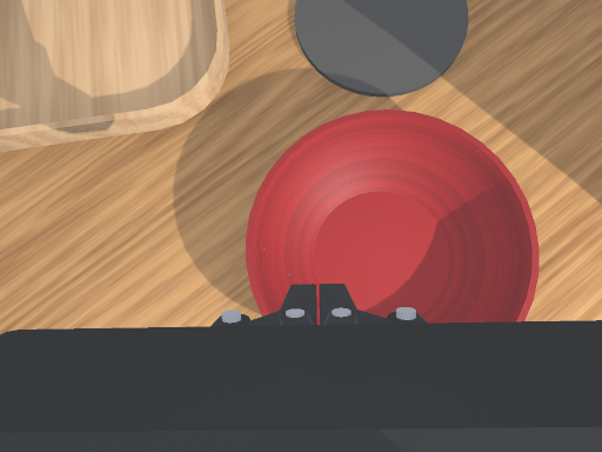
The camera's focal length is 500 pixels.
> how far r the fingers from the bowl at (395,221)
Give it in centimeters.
11.5 cm.
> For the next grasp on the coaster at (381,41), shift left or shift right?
Right.
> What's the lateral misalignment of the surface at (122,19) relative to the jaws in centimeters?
Left 11.0 cm.
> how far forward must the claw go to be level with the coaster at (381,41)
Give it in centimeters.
14.8 cm.
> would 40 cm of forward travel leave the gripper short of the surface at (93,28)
No.
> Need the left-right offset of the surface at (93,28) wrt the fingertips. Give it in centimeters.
Left 12.7 cm.
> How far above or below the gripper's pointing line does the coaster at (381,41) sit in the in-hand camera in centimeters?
Up 9.8 cm.
